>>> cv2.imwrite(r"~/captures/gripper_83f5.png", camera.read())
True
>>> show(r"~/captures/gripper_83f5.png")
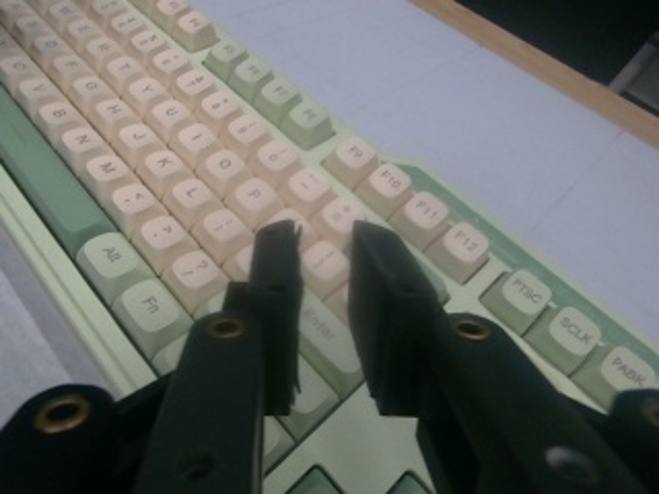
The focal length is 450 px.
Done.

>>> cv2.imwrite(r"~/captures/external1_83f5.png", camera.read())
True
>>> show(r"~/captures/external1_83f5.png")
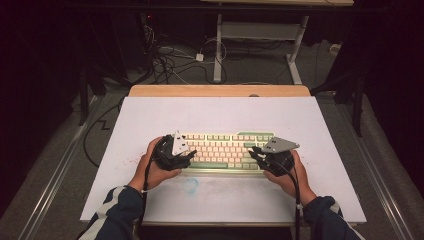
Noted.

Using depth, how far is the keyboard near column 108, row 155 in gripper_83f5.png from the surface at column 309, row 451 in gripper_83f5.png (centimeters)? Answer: ~12.9 centimetres
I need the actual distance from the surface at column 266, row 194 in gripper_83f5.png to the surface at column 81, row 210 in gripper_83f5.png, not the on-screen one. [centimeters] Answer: They're about 6.6 centimetres apart.
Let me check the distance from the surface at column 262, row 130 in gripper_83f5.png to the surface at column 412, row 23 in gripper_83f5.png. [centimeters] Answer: Roughly 23.4 centimetres.
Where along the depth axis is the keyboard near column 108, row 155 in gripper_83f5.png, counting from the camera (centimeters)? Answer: The keyboard near column 108, row 155 in gripper_83f5.png sits about 16.4 centimetres away.
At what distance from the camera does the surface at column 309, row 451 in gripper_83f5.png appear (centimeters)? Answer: The surface at column 309, row 451 in gripper_83f5.png sits about 12.6 centimetres away.
